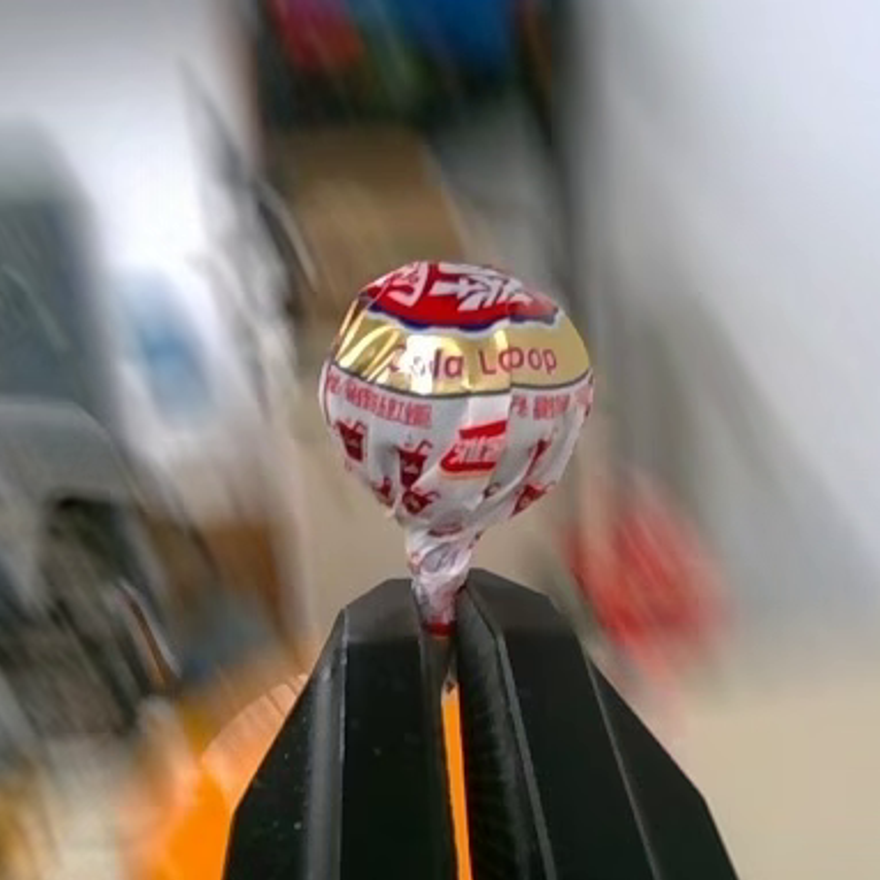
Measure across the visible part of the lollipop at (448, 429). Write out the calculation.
Actual size ≈ 2.7 cm
Edges: (335, 342), (539, 500)
Apparent size = √((539 - 335)² + (500 - 342)²) = 258 px
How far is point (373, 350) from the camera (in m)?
0.092
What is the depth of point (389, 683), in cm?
7.4
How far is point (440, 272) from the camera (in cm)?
9.7
